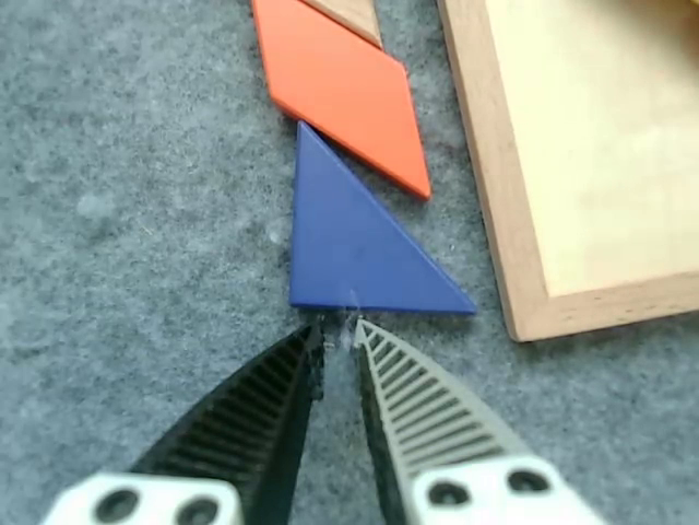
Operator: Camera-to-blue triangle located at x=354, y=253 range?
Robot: 0.123 m.
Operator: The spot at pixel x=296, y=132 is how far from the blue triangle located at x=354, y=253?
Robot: 0.038 m.
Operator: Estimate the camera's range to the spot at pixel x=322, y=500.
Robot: 0.131 m.
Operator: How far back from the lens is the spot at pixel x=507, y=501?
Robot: 0.070 m.
